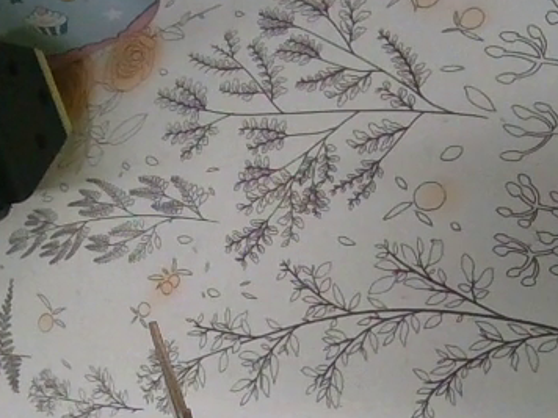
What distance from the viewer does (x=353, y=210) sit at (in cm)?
19.6

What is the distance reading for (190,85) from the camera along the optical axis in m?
0.237

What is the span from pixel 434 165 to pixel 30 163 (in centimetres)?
14.1

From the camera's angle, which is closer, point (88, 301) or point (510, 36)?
point (510, 36)

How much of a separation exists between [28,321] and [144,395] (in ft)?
0.230

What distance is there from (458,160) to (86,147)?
15.1 centimetres

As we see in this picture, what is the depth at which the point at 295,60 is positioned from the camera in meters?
0.218

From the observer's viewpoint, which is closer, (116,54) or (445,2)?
(445,2)

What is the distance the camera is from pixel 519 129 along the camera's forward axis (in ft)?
0.589

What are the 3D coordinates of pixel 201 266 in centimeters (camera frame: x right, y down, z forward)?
(-2.8, 2.1, 21.6)

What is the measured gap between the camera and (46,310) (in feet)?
0.806

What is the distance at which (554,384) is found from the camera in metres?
0.161

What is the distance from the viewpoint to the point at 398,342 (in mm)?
180

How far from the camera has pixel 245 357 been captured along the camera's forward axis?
0.658 ft

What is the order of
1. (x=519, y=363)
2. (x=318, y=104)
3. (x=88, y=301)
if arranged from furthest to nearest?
1. (x=88, y=301)
2. (x=318, y=104)
3. (x=519, y=363)

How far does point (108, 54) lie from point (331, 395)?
0.170 metres

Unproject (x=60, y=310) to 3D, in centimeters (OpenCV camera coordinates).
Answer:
(-9.0, 4.2, 24.2)
